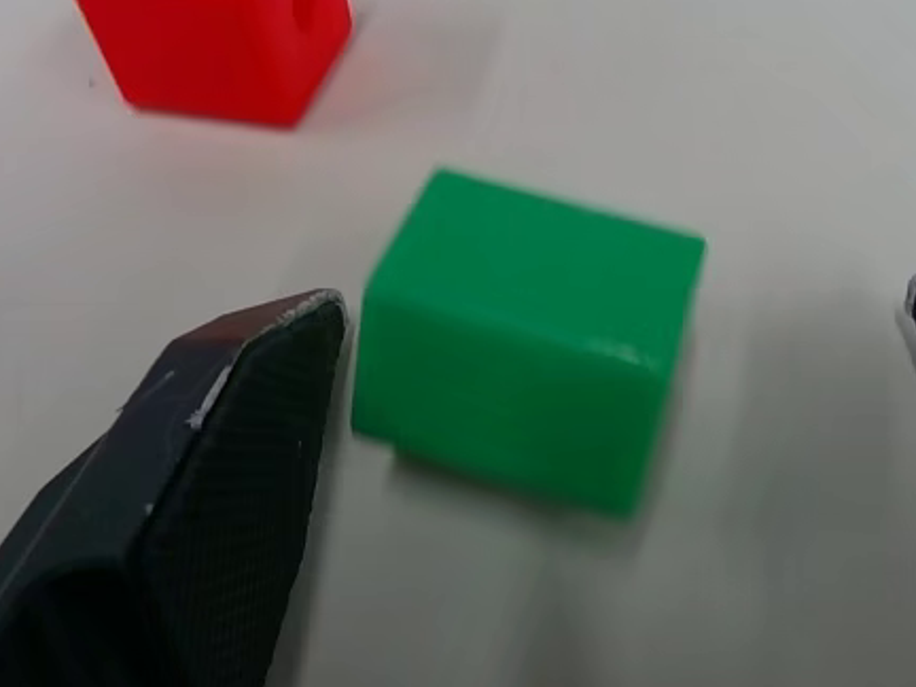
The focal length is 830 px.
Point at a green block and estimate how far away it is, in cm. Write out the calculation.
Pixel: (529, 361)
Opposite edges: (364, 300), (673, 382)
Apparent size = √((673 - 364)² + (382 - 300)²) = 320 px
Actual size ≈ 3.2 cm
Depth = focal length × actual size / apparent size = 830 × 3.2 / 320 = 8.3 cm
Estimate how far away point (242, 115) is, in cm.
13.1
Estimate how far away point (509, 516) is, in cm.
9.2
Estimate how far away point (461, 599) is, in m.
0.086
